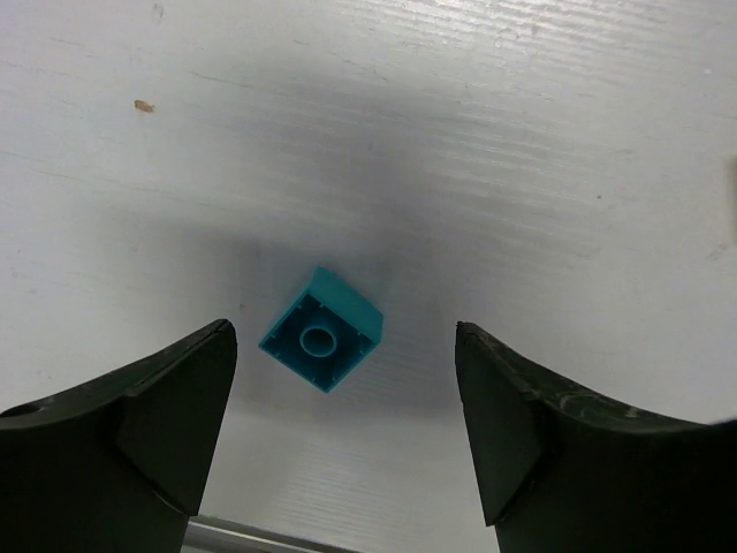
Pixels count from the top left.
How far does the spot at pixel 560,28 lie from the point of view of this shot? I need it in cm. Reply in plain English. Its depth is about 12.8 centimeters.
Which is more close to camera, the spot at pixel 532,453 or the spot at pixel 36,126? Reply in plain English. The spot at pixel 532,453, it seems.
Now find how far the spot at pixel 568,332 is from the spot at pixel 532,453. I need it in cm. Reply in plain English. Close to 10.2 centimeters.
